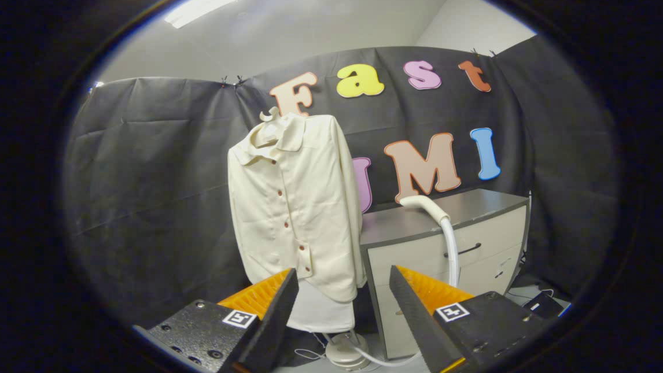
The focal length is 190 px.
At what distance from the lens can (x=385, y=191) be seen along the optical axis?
0.868 metres

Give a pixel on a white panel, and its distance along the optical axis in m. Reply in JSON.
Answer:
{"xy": [323, 314], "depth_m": 0.474}

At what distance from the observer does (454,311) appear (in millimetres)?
57

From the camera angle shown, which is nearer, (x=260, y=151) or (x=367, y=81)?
(x=260, y=151)

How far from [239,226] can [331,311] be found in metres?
0.440

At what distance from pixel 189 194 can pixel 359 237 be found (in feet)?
2.270

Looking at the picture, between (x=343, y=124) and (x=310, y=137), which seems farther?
(x=343, y=124)

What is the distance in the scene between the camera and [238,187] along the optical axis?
578mm

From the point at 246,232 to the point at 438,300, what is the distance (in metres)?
0.610

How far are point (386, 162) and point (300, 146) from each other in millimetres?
468

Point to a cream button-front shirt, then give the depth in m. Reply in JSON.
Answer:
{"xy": [294, 203], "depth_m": 0.527}

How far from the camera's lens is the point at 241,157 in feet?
1.871

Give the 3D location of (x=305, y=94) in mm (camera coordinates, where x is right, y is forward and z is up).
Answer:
(-141, 878, 552)

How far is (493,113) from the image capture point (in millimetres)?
704

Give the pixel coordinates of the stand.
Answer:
(346, 350)

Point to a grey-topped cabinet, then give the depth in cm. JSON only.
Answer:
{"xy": [479, 249], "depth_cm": 37.3}

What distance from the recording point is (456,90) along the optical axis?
74.5cm

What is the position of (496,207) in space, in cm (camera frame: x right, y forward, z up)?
(46.1, 37.8, -6.1)

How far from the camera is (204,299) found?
1.645 feet

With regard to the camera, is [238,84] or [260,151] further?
[238,84]

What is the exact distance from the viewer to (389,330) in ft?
1.546
